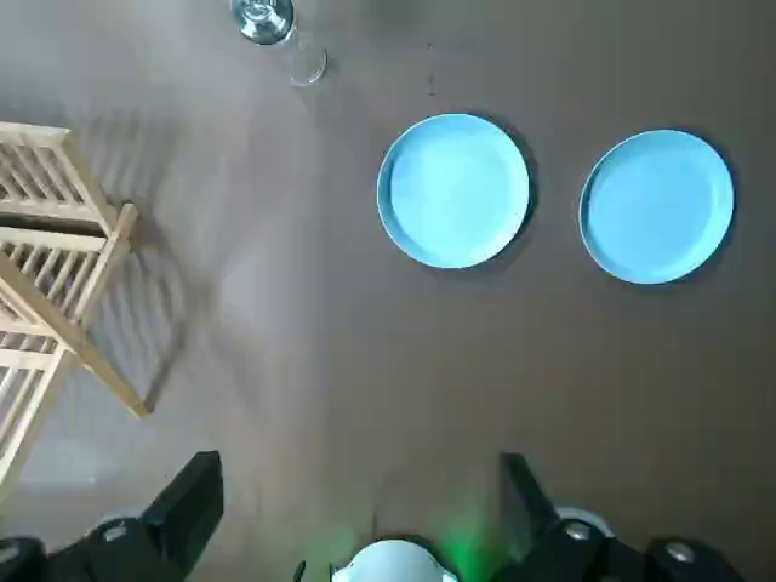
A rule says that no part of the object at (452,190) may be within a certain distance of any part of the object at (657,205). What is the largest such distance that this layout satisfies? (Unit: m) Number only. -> 0.07
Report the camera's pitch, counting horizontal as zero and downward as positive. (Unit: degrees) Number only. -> 78
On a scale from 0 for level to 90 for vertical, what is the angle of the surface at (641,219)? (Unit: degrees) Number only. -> 1
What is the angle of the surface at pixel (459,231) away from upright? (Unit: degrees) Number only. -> 89
